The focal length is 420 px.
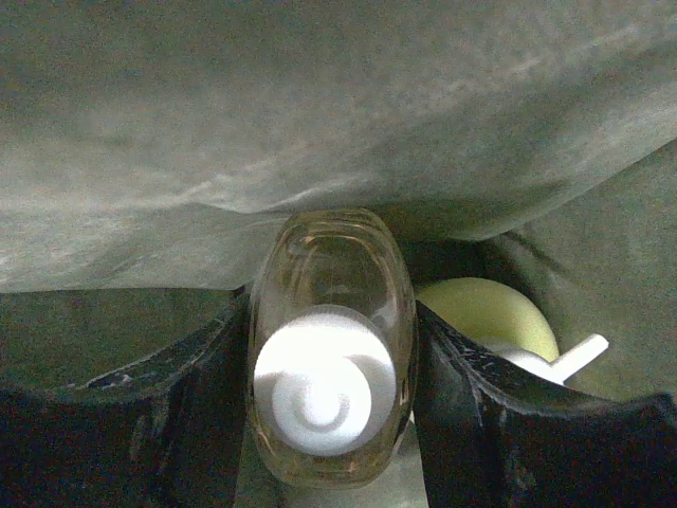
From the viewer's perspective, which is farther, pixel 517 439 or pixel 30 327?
pixel 30 327

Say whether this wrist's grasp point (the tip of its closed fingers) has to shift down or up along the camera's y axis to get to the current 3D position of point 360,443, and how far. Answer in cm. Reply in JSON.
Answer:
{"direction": "down", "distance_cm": 2.5}

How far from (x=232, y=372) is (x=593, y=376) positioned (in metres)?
0.14

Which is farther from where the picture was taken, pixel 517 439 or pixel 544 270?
pixel 544 270

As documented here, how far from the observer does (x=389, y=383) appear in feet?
0.31

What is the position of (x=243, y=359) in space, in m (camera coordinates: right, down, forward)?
(-0.027, 0.030, 0.121)

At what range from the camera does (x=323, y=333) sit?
0.09 meters

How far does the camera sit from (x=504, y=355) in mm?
128

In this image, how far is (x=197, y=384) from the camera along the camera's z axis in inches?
3.30

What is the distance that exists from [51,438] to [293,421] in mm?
55

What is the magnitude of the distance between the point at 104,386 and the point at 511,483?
0.231 ft

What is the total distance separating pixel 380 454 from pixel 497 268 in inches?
6.20

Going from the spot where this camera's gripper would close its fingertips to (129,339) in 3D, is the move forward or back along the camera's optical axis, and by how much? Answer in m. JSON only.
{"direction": "forward", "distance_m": 0.025}

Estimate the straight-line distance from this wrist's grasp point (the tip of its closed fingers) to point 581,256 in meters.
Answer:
0.09

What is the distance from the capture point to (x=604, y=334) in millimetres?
154

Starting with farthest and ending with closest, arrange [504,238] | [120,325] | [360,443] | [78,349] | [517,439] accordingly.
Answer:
[504,238]
[120,325]
[78,349]
[360,443]
[517,439]

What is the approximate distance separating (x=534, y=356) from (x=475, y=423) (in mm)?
66

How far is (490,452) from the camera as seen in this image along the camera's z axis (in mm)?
67

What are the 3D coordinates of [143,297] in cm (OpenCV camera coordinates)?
(-8.7, 1.8, 18.5)

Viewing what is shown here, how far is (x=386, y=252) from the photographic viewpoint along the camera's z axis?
0.402 ft

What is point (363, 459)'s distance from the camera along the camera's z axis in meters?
0.11

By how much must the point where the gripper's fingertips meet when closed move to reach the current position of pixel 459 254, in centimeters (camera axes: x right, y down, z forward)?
(7.5, -2.0, 10.9)

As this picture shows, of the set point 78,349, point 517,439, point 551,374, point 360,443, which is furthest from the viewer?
point 78,349

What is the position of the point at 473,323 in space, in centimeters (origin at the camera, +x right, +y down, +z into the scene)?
(5.4, 2.6, 16.4)

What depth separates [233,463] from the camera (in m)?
0.11

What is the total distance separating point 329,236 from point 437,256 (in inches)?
5.85

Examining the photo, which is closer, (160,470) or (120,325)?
(160,470)
